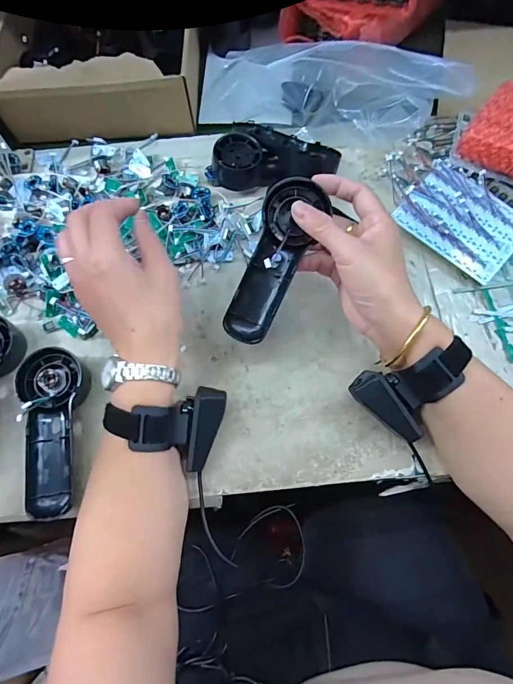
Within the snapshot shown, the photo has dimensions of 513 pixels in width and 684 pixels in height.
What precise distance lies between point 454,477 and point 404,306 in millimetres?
165

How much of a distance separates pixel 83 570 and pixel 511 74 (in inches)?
32.88

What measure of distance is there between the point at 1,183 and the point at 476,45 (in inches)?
27.72

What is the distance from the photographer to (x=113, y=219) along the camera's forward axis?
1.020ft

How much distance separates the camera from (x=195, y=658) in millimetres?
380

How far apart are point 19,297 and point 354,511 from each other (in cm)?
44.9

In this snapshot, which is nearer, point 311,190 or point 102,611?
point 102,611

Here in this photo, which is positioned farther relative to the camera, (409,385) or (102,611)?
(409,385)

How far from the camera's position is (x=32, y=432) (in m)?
0.35

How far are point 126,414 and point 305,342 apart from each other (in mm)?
194

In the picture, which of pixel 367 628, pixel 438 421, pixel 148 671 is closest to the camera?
pixel 148 671

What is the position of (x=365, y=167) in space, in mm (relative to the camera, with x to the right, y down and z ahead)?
(137, -220, 486)

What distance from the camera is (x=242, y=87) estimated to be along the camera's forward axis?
0.46 metres

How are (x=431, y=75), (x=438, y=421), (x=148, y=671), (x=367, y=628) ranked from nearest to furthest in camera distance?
(x=148, y=671)
(x=438, y=421)
(x=367, y=628)
(x=431, y=75)

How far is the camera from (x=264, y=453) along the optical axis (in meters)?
0.37

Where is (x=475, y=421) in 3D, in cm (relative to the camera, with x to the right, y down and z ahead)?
(17.5, 6.4, 30.9)

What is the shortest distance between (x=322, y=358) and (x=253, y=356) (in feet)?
0.23

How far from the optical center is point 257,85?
0.45 m

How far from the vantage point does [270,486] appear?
0.36 metres

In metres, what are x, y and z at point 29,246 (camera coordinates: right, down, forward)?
(-0.254, -0.107, 0.431)

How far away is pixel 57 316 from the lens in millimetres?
411

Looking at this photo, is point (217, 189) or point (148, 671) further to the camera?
point (217, 189)

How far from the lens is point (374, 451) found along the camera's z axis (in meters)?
0.36
